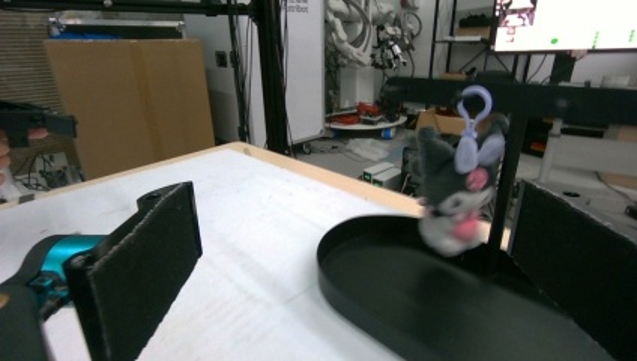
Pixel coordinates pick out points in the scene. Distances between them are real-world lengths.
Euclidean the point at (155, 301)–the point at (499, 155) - 27.8 cm
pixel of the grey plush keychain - (454, 187)
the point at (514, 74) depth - 260.2 cm
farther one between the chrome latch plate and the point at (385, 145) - not in the image
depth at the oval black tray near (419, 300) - 30.6 cm
